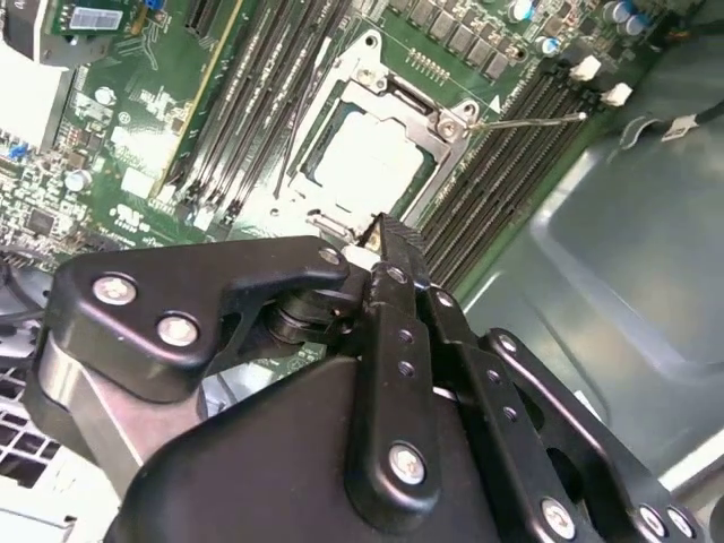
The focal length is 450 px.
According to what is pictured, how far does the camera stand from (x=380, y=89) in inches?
8.23

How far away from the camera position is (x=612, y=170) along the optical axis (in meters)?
0.212

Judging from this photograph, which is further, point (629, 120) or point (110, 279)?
point (629, 120)

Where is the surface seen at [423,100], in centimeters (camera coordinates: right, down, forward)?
(3.0, -8.0, 21.2)

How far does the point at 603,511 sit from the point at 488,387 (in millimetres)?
32

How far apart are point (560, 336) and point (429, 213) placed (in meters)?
0.091

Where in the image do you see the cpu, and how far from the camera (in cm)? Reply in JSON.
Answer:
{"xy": [367, 157], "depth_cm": 21.8}

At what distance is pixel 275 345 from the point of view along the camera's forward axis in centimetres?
10.9

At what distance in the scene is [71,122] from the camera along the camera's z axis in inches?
8.32

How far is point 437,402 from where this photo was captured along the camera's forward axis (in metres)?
0.092

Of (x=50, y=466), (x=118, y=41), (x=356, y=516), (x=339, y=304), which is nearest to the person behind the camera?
(x=356, y=516)

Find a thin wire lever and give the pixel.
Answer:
(529,122)

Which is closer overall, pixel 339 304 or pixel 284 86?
pixel 339 304

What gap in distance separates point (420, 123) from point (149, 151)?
133 mm

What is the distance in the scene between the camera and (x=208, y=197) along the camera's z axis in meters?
0.226

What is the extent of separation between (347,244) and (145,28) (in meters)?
0.136

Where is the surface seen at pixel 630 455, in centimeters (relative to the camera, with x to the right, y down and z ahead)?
(5.9, 4.1, 9.7)

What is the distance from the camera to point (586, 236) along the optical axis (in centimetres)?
20.6

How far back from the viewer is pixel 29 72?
0.194 meters
